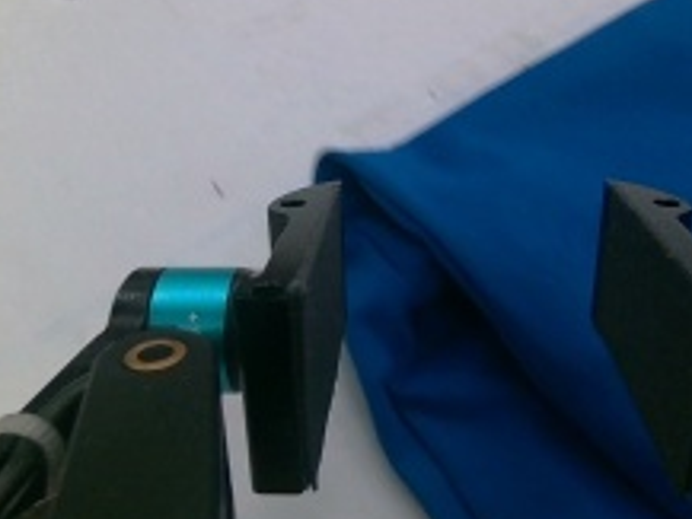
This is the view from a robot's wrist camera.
Q1. The spot at (275,7) and the spot at (412,211): which of them is farther from the lens?
A1. spot at (275,7)

Q2. is the camera less than 30 cm away from the spot at (403,151)
Return a boolean.
A2. true

Q3. Is the spot at (537,495) nearer to the camera than the spot at (425,113), or the other way round?
A3. spot at (537,495)

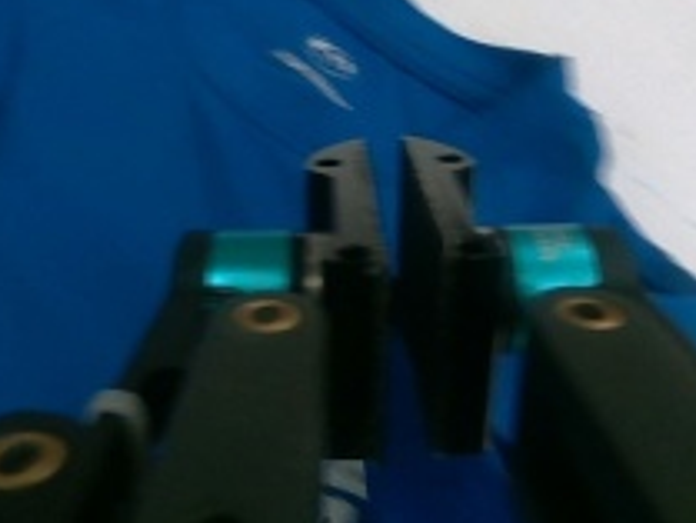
Q4. is the camera less than 10 cm away from the spot at (304,428)
Return a boolean.
A4. true

Q5. Is the spot at (38,238) nearer to the camera than the spot at (651,218), or the other way round?
A5. spot at (38,238)

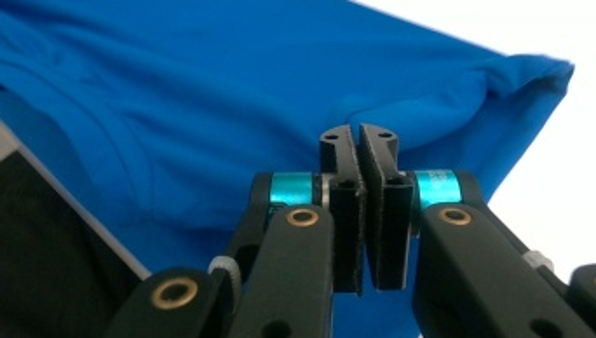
Q6. is the camera less than 30 cm away from the spot at (211,202)
Return a boolean.
A6. true

Q7. Is the spot at (89,75) nearer to the camera than the spot at (110,269), or the other way round?
A7. spot at (89,75)

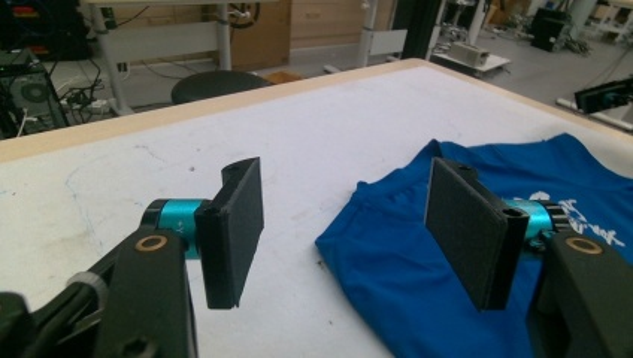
Q8. is the camera less than 200 cm away from the spot at (502,36)
Return a boolean.
A8. false

Q9. Is the spot at (556,239) nearer to the camera than the spot at (33,109), or the other way round?
A9. spot at (556,239)

